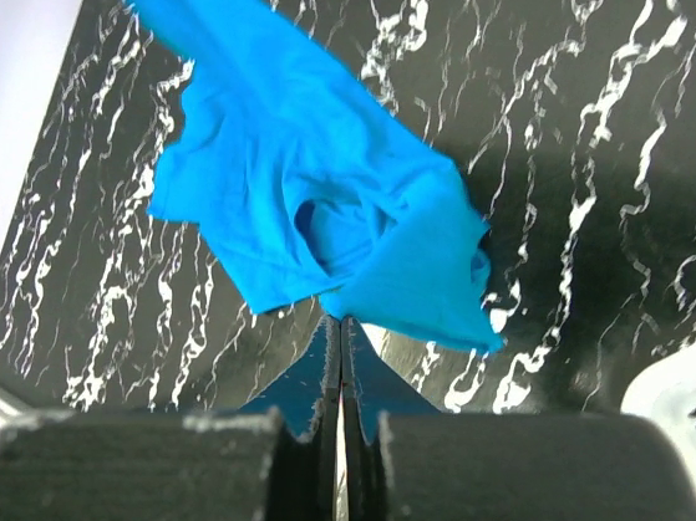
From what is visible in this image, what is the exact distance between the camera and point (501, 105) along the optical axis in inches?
17.18

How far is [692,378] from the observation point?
0.271 m

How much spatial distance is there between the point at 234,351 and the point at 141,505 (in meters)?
0.496

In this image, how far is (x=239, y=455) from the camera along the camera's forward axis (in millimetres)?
32

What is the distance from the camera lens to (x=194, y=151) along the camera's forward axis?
56.3 centimetres

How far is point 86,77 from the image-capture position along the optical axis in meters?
0.672

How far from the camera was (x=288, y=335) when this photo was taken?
1.596 feet

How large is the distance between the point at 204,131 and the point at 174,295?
190mm

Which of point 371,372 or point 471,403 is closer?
point 371,372

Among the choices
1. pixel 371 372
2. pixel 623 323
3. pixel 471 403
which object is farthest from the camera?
pixel 471 403

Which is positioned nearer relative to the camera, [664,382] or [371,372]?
[371,372]

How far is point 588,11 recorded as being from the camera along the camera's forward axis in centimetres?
41.8

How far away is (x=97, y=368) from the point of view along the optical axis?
0.582 metres

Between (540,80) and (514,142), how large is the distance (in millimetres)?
59

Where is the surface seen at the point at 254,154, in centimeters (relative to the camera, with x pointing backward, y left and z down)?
(-52.3, 10.0, -11.3)

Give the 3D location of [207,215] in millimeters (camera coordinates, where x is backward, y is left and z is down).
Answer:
(-540, 156, -50)

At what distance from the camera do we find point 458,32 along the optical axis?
0.463 metres

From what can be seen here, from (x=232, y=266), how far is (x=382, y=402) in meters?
0.447

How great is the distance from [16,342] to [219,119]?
1.365ft

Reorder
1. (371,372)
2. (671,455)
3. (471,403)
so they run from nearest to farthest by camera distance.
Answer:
1. (671,455)
2. (371,372)
3. (471,403)

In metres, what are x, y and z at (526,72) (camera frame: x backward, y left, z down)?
(-0.432, -0.158, -0.167)

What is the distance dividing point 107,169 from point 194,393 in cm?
31.7

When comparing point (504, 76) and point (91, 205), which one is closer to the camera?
point (504, 76)
